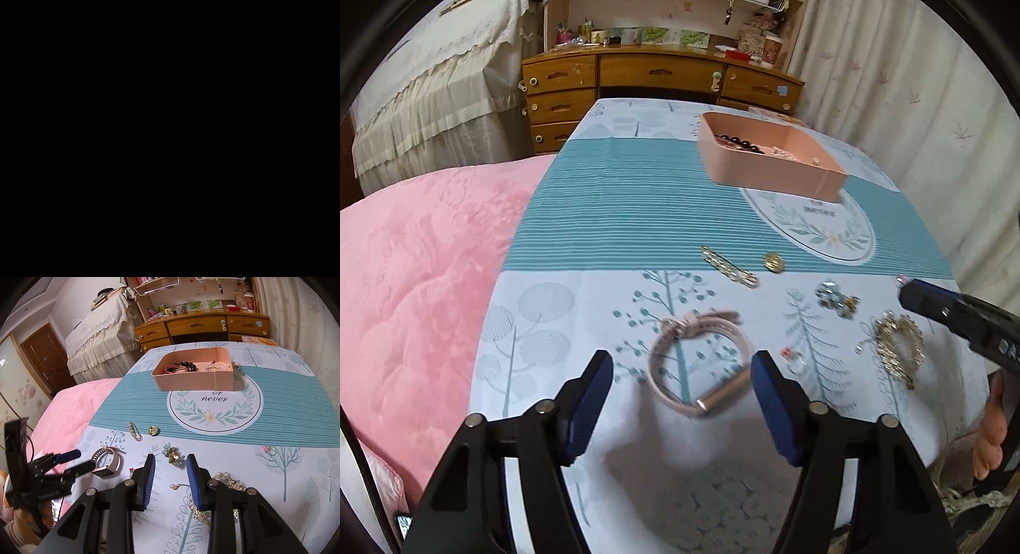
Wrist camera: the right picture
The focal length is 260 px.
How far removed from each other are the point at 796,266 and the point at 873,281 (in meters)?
0.11

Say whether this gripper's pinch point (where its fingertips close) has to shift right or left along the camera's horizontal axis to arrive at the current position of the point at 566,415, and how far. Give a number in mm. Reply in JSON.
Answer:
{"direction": "left", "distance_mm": 35}

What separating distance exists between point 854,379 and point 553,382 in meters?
0.22

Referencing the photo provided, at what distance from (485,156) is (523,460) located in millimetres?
1348

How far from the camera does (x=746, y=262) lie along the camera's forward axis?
0.21 meters

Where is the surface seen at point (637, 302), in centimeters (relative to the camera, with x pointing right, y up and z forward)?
(-2.8, -0.9, 18.2)

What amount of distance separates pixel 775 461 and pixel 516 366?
0.18m

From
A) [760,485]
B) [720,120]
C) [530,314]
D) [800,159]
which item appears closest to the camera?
[760,485]

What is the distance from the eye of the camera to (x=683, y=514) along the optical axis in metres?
0.11

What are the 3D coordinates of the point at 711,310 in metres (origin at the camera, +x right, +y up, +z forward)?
(0.023, -0.015, 0.185)

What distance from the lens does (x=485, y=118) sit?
2.292 ft

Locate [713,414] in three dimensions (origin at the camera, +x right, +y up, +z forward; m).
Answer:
(0.022, -0.076, 0.145)

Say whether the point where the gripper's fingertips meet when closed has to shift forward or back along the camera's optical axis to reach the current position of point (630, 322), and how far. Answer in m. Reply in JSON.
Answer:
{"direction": "forward", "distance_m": 0.042}

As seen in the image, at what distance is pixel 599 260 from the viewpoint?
0.20 metres

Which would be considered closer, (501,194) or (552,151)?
(501,194)

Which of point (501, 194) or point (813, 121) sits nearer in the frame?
point (501, 194)

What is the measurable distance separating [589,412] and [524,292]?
13.1 cm

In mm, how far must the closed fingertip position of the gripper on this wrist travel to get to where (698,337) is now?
45

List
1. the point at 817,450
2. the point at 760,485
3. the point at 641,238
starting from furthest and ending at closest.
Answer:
the point at 641,238 → the point at 760,485 → the point at 817,450

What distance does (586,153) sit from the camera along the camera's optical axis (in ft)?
0.93

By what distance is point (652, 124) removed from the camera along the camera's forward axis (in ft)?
1.14

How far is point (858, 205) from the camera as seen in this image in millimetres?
311

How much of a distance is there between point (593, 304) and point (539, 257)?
0.07 meters

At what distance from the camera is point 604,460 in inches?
4.81

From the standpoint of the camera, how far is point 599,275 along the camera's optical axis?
189mm

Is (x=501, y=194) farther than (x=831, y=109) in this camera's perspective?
No

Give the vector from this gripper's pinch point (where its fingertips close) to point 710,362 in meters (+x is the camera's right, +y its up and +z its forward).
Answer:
(0.020, -0.013, 0.033)
